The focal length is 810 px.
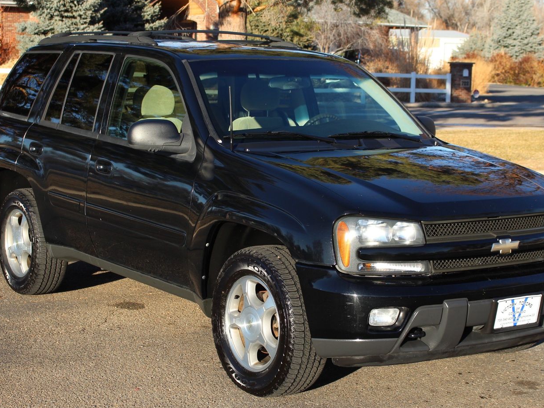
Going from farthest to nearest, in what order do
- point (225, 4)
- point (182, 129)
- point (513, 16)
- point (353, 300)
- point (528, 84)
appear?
point (513, 16), point (528, 84), point (225, 4), point (182, 129), point (353, 300)

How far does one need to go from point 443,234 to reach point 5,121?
3.83 meters

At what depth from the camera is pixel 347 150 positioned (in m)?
4.79

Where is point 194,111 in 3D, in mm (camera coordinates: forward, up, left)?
(4769, 545, 456)

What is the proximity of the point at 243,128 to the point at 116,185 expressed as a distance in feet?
2.97

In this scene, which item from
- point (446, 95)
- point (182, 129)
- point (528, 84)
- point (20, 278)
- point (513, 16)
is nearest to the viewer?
point (182, 129)

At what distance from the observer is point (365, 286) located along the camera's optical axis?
148 inches

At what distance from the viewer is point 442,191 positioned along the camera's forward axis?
4.13 meters

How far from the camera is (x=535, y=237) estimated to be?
415cm

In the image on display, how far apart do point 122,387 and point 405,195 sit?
5.99 ft

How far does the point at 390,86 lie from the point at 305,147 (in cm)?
3159

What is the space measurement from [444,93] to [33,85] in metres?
29.7

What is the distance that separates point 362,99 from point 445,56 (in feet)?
242

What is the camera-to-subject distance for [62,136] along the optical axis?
18.4ft

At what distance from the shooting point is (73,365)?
15.4 ft

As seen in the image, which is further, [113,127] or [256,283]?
[113,127]

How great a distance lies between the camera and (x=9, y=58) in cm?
3481

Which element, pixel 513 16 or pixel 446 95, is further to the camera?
pixel 513 16

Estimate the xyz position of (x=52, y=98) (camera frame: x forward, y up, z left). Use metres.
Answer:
(5.89, 0.76, 1.59)

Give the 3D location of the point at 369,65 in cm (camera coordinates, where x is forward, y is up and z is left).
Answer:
(3763, 643, -454)

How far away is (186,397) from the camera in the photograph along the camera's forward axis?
4228 millimetres

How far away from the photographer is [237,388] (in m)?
4.38

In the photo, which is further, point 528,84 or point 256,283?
point 528,84
